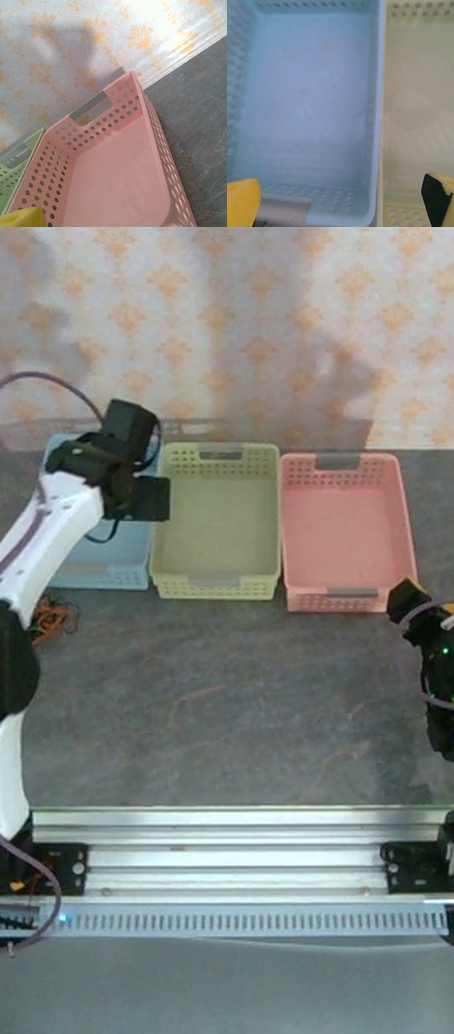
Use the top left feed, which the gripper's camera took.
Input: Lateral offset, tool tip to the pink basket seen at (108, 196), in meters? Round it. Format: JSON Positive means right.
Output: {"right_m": -0.04}
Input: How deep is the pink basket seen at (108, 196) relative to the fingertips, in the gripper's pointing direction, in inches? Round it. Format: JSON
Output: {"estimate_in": 7}
